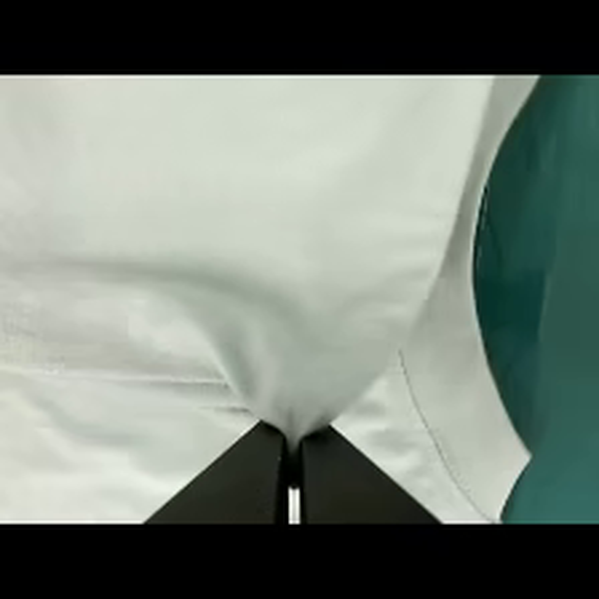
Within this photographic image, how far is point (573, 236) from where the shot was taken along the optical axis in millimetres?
222

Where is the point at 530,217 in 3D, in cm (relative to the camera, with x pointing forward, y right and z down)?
(22.3, 9.8, -4.2)

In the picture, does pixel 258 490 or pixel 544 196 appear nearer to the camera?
pixel 258 490

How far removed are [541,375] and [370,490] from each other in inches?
6.09

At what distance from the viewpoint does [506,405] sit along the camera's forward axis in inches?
9.70

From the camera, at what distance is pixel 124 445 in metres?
0.281

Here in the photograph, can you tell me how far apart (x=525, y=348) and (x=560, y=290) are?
0.084ft

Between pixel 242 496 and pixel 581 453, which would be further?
pixel 581 453

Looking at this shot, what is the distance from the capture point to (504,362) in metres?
0.241

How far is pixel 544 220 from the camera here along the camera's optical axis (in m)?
0.223

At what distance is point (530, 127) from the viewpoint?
8.41 inches

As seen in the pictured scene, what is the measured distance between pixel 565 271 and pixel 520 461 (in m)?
0.079

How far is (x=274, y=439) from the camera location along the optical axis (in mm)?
141

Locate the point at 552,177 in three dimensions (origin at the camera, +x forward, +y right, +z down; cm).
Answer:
(21.8, 10.3, -5.5)

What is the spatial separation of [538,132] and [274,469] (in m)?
0.161

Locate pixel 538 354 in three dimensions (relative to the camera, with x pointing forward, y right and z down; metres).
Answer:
(0.238, 0.108, 0.008)

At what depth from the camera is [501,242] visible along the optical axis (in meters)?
0.227

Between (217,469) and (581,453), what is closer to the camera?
(217,469)

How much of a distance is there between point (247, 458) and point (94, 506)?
0.189 meters

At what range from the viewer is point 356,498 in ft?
0.364
